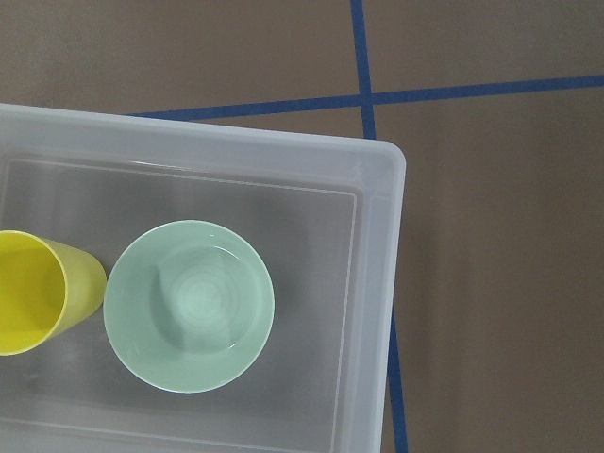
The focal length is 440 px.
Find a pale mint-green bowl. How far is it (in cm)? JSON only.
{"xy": [190, 306], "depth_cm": 35.3}
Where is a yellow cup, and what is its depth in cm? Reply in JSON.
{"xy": [53, 283], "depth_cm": 34.9}
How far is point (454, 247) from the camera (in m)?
0.36
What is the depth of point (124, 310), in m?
0.33
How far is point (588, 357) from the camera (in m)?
0.35
